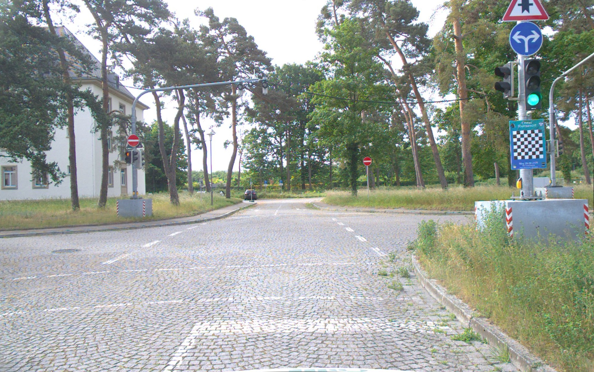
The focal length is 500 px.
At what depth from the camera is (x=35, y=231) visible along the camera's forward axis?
2093cm

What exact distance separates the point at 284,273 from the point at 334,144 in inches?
1148

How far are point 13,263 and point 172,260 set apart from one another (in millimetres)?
4218

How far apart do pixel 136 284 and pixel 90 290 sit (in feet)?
2.38

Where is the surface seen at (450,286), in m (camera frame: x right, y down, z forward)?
(2.04, 1.35, 6.84)

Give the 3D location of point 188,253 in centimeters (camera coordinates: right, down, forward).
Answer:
(-276, 164, 1215)

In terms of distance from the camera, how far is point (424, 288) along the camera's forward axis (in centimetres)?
755

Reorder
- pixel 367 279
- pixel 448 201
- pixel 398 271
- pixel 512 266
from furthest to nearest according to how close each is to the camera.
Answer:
pixel 448 201, pixel 398 271, pixel 367 279, pixel 512 266

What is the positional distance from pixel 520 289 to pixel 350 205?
3081 centimetres

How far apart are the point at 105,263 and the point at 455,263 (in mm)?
7541

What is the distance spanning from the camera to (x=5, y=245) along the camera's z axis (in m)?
15.9

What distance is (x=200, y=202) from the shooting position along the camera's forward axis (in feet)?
118

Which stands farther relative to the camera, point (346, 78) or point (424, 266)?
point (346, 78)

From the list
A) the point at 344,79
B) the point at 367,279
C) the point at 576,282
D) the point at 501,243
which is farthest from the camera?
the point at 344,79

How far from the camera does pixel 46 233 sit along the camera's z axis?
65.9ft

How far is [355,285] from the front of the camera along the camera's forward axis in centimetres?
780

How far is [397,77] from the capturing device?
4127 cm

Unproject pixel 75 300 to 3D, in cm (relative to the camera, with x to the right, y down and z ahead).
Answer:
(-338, 167, 744)

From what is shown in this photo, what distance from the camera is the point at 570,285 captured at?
506 centimetres

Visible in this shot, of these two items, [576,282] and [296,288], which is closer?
[576,282]

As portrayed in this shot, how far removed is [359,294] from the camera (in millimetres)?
7087

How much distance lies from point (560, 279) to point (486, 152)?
35.7 meters

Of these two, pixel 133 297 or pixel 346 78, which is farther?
pixel 346 78
